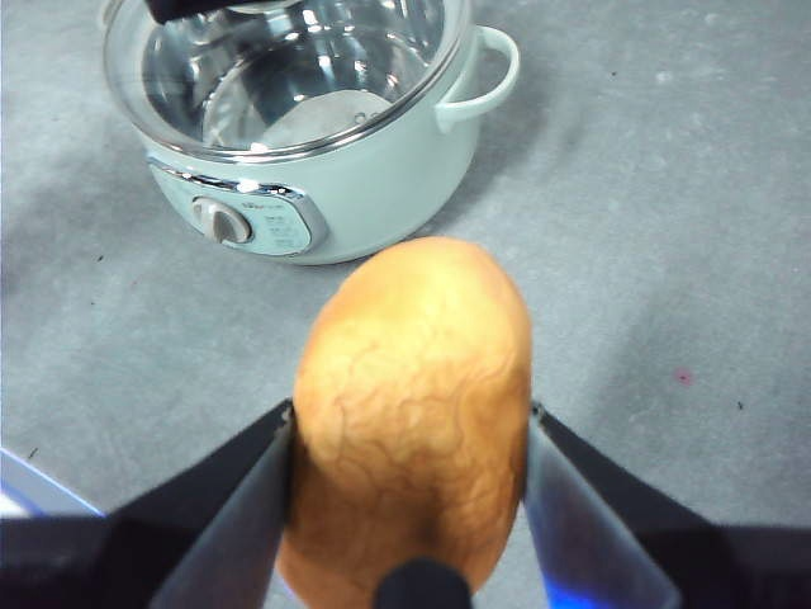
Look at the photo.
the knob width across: 4.0 centimeters
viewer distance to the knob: 36.3 centimeters
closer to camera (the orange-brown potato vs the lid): the orange-brown potato
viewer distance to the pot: 47.4 centimeters
